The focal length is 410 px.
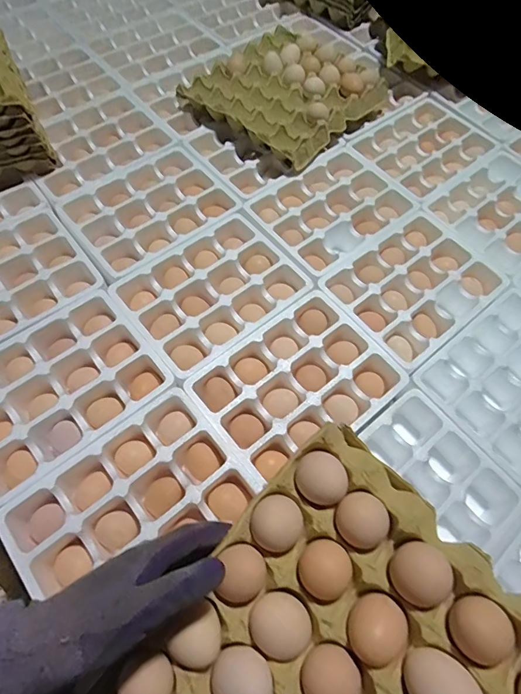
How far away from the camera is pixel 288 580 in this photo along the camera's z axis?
12.08 inches

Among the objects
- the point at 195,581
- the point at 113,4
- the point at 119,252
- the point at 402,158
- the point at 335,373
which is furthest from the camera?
the point at 113,4

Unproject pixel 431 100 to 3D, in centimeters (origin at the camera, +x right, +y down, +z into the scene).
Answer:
(34.2, -49.1, 81.4)

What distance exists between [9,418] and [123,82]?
2.152 feet

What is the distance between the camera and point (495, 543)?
1.484 feet

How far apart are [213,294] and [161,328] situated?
0.296 feet

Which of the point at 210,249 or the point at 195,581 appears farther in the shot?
the point at 210,249

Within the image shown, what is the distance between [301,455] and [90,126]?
0.704 metres

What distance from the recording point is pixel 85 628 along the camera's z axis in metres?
0.228

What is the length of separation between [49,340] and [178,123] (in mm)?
477

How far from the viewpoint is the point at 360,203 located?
0.679m

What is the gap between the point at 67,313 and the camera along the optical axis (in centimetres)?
55.4

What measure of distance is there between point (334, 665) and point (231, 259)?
490 mm

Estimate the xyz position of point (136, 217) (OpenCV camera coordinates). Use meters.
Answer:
(-0.196, -0.205, 0.646)

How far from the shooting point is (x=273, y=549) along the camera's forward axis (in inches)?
12.53

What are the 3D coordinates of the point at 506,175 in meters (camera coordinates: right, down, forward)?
(0.439, -0.306, 0.728)

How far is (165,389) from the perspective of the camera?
515 mm

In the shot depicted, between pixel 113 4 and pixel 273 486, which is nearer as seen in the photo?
pixel 273 486

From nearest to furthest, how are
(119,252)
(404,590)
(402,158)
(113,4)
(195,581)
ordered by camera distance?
(195,581)
(404,590)
(119,252)
(402,158)
(113,4)

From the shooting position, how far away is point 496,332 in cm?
58.3

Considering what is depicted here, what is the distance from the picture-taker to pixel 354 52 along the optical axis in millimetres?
872

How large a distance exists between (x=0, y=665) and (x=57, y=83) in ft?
2.958

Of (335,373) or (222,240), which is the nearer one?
(335,373)
